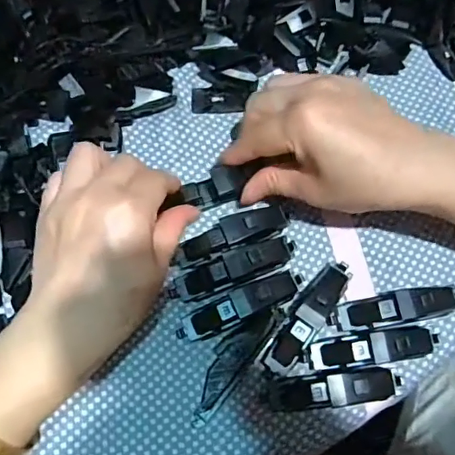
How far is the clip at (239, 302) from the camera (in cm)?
31.2
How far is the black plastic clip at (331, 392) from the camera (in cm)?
30.2
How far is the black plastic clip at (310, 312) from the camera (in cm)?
31.1
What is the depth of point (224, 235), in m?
0.31
